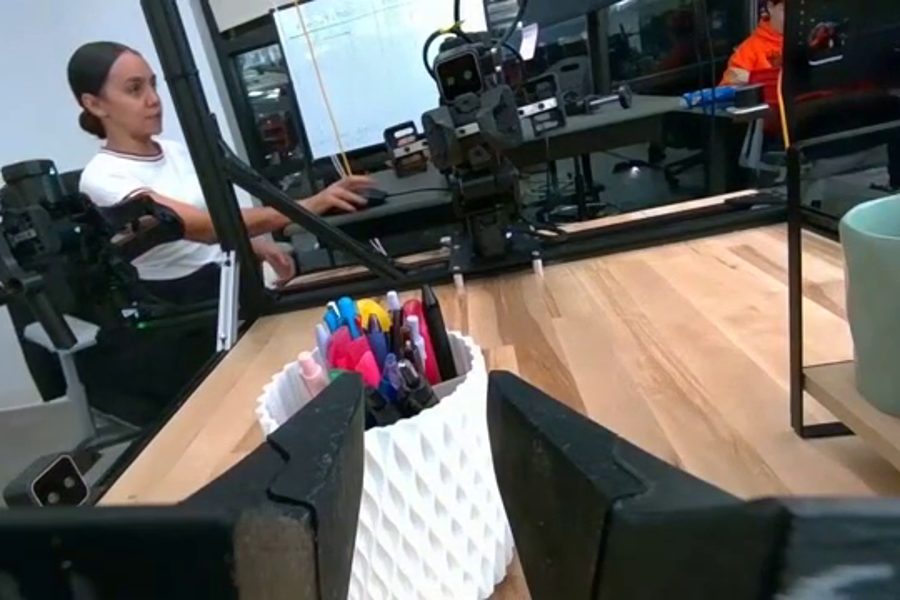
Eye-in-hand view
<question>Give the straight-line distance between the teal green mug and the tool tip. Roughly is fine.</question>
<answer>27 cm</answer>
